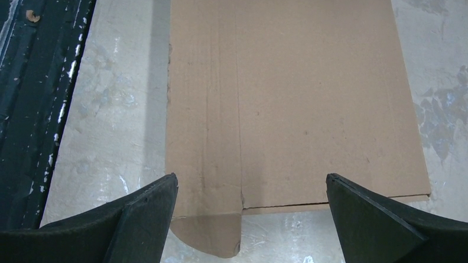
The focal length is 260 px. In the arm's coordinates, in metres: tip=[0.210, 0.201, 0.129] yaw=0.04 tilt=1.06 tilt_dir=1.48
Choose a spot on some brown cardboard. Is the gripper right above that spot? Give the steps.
Brown cardboard: pixel (291, 110)
Spot straight below the gripper: (236, 176)
Error right in the image ≈ 0.048 m
Error up in the image ≈ 0.058 m
Image right, in the arm's axes = (cos(yaw), sin(yaw)) = (cos(0.04), sin(0.04)) = (0.999, 0.040)
Image up, in the arm's axes = (-sin(yaw), cos(yaw)) = (-0.040, 0.999)
Move = error right * image right + error up * image up = 0.048 * (0.999, 0.040) + 0.058 * (-0.040, 0.999) = (0.046, 0.060) m
Target = tip + move = (0.210, 0.201) + (0.046, 0.060) = (0.256, 0.261) m
Length of the move = sqrt(0.046^2 + 0.060^2) = 0.076 m
Lined up (within 0.02 m)? 0.076 >= 0.02, so no
